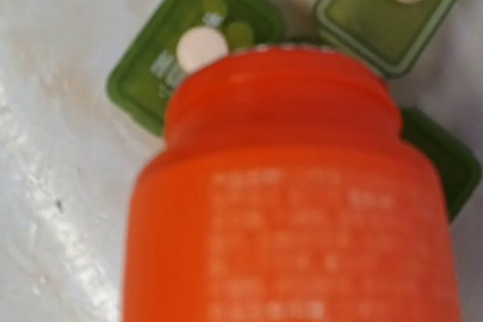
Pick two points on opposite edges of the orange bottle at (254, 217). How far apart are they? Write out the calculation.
True size ≈ 4.5 cm
Edge pixels: (129, 217), (446, 217)
Size in the image = 446 - 129 = 317 px
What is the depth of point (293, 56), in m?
0.08
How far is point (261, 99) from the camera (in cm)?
7.3
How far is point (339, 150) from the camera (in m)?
0.06
